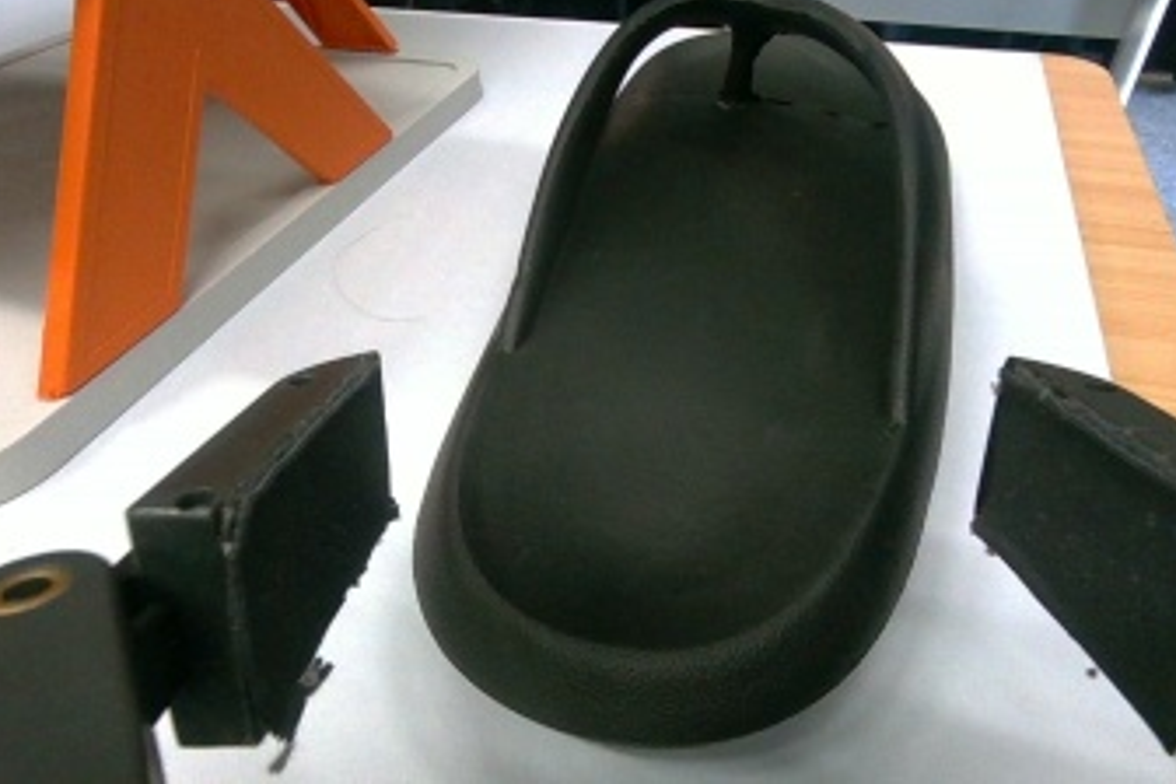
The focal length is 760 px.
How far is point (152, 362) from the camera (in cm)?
19.2
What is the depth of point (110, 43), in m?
0.166
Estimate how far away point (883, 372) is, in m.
0.150
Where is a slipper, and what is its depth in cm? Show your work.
Location: (684, 477)
Endpoints: (511, 300), (935, 456)
Span in pixels = sqrt((935 - 511)^2 + (456 - 300)^2) = 452 px
Actual span ≈ 9.2 cm
Distance = focal length * actual span / span in pixels = 760 * 9.2 / 452 = 15.5 cm
